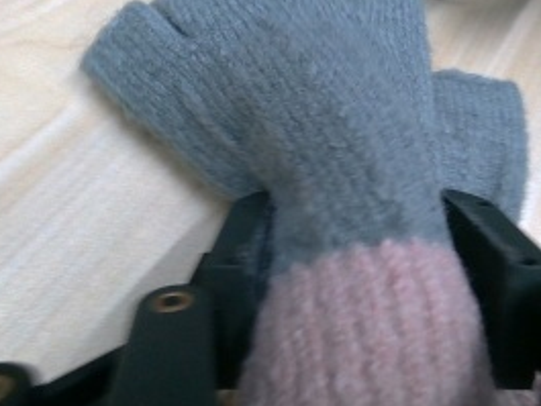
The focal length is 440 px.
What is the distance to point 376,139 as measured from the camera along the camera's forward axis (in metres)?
0.09

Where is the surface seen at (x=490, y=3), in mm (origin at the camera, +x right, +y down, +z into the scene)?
(84, -76, 159)

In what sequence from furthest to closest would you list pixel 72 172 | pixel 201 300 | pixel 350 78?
pixel 72 172 → pixel 350 78 → pixel 201 300

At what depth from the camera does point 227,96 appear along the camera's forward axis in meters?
0.10

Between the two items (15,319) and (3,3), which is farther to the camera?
(3,3)

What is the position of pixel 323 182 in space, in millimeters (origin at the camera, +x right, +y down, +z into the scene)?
(10, -4, 84)

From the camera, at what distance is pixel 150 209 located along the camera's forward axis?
0.12 meters

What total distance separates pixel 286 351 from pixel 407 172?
0.134 feet

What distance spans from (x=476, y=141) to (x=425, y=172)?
0.104 ft

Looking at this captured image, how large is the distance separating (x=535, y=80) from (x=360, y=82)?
3.72 inches

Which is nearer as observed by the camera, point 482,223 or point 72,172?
point 482,223

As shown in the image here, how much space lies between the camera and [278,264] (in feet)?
0.26

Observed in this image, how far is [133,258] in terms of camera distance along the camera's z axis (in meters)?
0.11

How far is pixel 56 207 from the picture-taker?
0.370 feet

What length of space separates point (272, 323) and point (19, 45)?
109mm

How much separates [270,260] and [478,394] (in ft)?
0.13

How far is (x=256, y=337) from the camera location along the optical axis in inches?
2.88

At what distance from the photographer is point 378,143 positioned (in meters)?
0.09

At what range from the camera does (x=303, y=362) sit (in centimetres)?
6.6

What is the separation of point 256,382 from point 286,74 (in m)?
0.06

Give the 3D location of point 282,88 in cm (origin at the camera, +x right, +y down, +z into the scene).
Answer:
(0.3, -2.4, 9.3)

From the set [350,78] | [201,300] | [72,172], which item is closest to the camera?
[201,300]

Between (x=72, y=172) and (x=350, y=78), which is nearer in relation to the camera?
(x=350, y=78)
